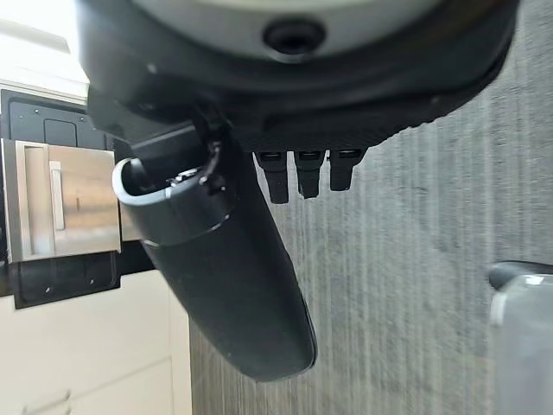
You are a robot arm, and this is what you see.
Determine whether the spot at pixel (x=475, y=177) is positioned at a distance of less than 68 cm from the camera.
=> Yes
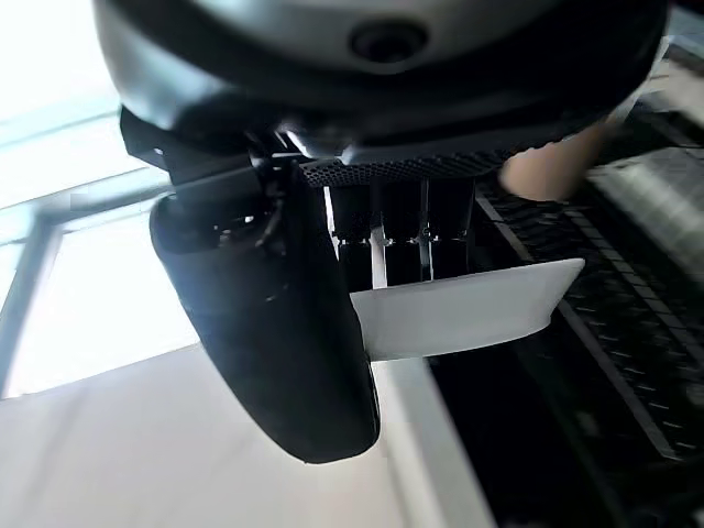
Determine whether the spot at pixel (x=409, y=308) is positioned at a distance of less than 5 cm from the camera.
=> No
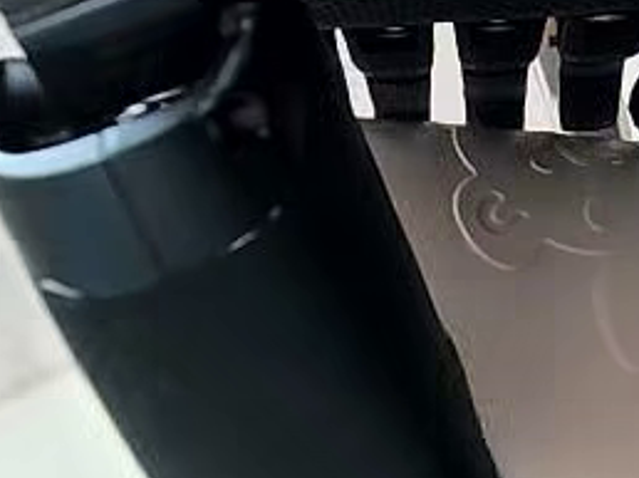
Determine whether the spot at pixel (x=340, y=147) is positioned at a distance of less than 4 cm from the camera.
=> No
